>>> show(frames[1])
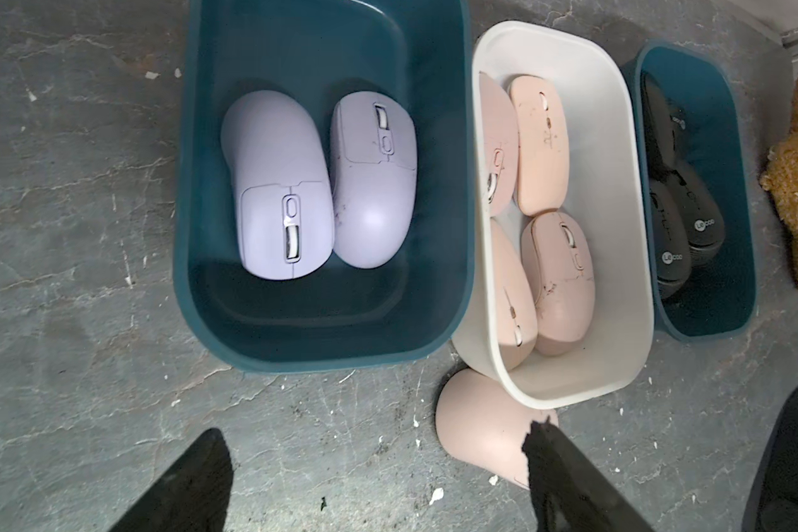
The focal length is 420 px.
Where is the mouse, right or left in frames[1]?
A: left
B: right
A
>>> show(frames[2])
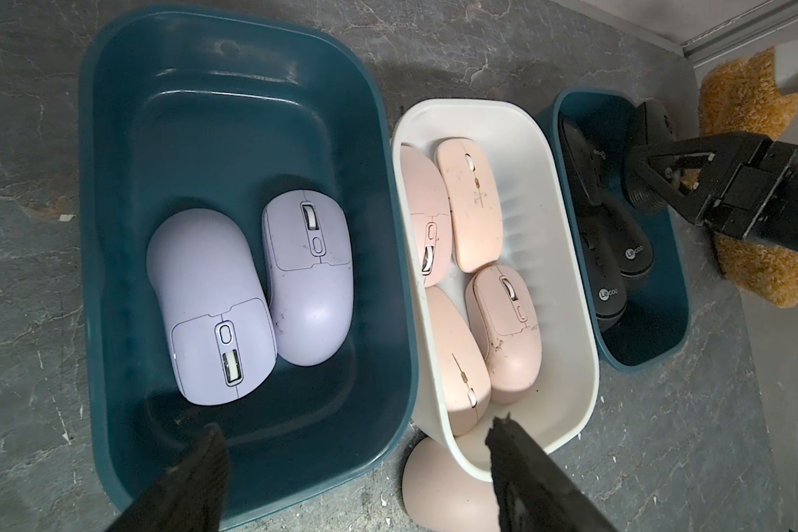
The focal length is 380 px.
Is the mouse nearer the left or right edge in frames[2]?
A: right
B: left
B
